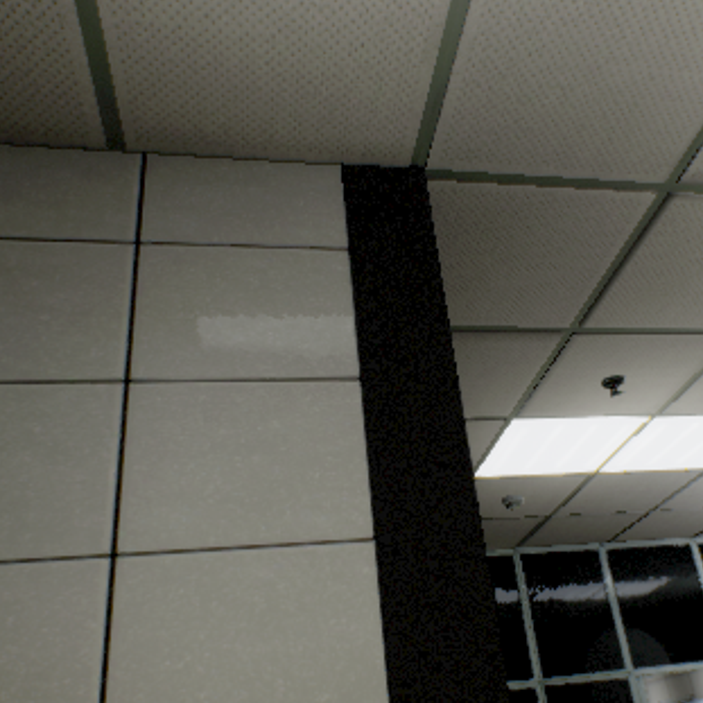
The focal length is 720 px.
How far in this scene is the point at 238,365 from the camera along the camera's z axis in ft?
6.97

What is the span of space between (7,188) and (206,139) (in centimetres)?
62

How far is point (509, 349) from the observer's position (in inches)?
146

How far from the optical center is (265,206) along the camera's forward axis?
245 centimetres

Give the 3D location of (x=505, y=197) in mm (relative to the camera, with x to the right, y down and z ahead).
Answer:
(598, -579, 2749)

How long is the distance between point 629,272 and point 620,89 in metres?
1.07

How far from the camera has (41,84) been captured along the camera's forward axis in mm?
2253

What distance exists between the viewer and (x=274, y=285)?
2.29m

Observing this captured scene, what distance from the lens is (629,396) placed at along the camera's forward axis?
14.1ft

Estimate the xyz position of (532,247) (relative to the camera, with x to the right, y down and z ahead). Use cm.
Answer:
(77, -43, 301)

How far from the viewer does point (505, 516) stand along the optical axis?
6.15m

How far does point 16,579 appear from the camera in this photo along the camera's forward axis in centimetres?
175

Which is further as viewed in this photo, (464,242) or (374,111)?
(464,242)

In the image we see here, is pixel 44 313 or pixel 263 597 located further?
pixel 44 313

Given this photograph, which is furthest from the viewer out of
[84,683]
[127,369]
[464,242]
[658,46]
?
[464,242]

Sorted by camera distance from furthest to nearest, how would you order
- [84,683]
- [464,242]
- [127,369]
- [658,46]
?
[464,242] → [658,46] → [127,369] → [84,683]

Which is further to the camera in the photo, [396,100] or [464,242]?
[464,242]

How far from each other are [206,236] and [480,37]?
103 cm

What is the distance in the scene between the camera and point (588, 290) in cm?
330

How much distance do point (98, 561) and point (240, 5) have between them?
4.94ft

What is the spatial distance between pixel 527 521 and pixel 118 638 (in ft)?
16.9

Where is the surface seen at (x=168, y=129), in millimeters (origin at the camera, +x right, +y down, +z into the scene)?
(-567, -696, 2410)

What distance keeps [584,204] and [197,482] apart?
72.2 inches
